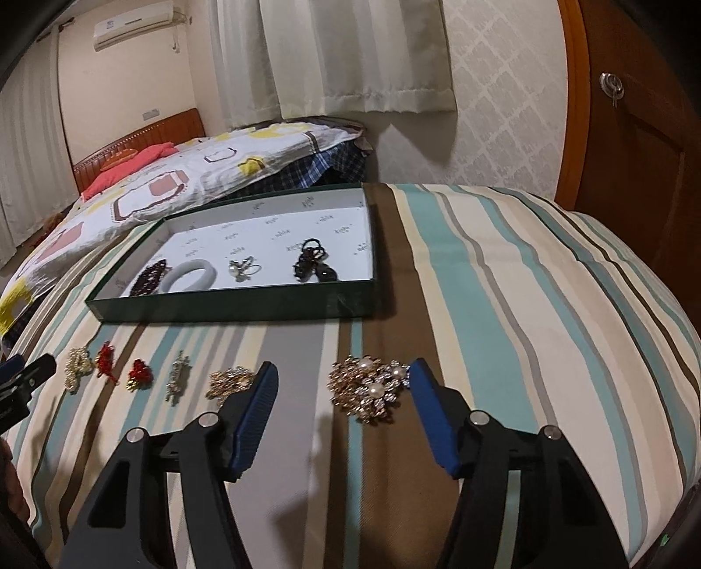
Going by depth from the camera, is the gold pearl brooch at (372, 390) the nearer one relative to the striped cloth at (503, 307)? yes
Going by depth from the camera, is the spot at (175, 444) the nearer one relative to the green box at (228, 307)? yes
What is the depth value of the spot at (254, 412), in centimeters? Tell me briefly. From the lens, the spot at (254, 412) is about 8.3 centimeters away.
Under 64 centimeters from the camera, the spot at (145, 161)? no
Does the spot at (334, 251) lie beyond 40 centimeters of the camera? no
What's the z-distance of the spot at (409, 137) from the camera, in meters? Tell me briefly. From where the picture was taken, the spot at (409, 137) is about 0.776 meters away.
